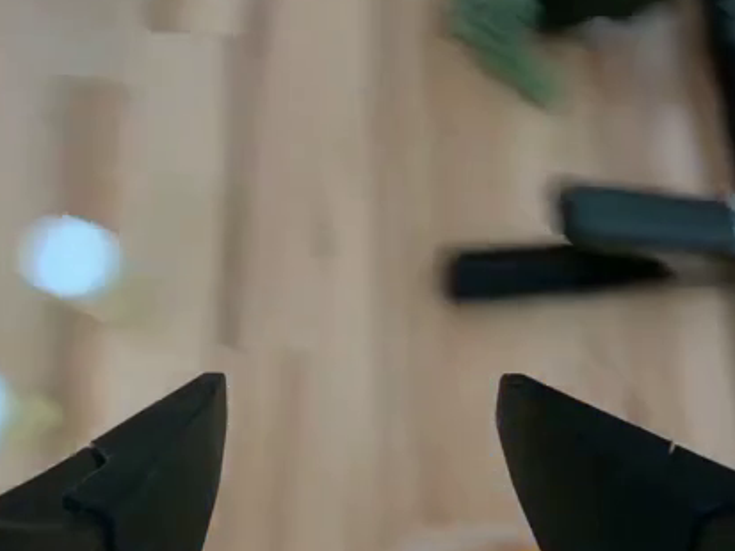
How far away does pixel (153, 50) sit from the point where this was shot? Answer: 10.7 inches
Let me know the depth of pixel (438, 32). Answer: 11.8 inches
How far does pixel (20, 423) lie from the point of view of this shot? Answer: 8.2 inches
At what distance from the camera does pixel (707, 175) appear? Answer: 11.8 inches
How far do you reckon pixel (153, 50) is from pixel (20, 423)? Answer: 7.1 inches
